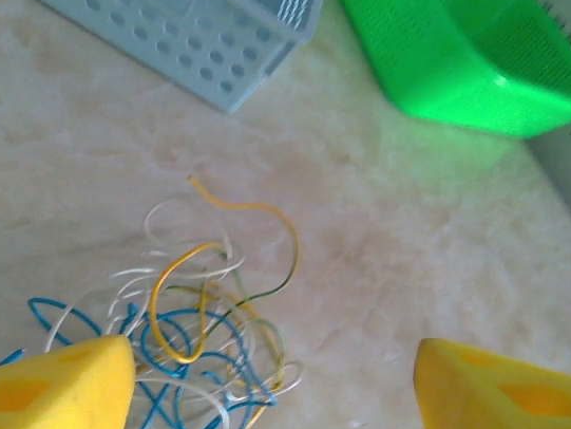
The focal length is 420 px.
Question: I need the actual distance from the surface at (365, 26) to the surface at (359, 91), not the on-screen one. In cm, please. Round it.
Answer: 8

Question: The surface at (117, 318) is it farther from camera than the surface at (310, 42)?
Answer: no

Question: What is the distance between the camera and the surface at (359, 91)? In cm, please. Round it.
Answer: 40

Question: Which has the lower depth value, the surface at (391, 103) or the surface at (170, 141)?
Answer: surface at (170, 141)

